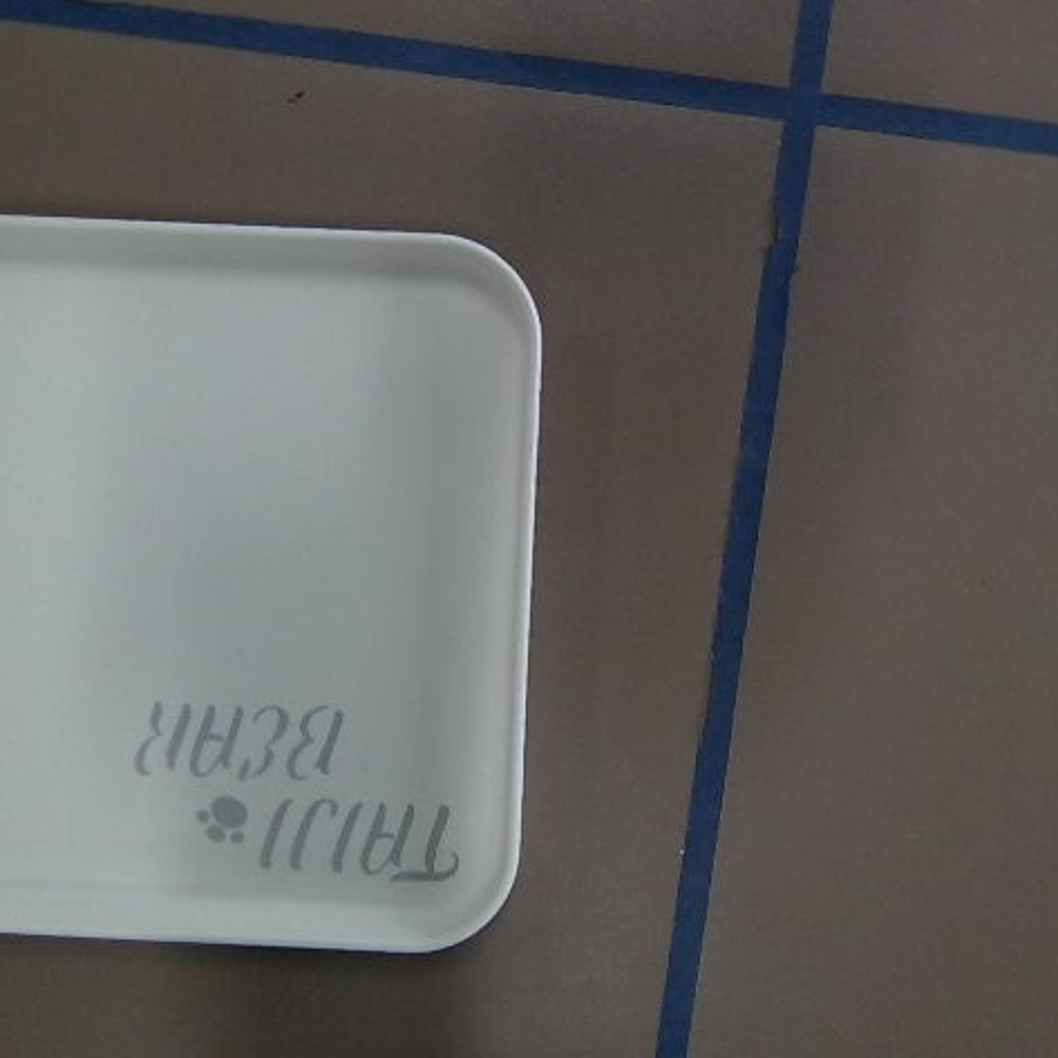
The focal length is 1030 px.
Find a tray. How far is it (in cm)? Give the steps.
Location: (195, 482)
Edges: (168, 938), (197, 228)
Span in the image = sqrt((197 - 168)**2 + (938 - 228)**2) = 711 px
True span ~ 22.7 cm
Distance from the camera = focal length * true span / span in the image = 1030 * 22.7 / 711 = 32.9 cm
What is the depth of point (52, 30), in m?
0.33
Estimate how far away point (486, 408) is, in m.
0.33
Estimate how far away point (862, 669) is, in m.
0.34
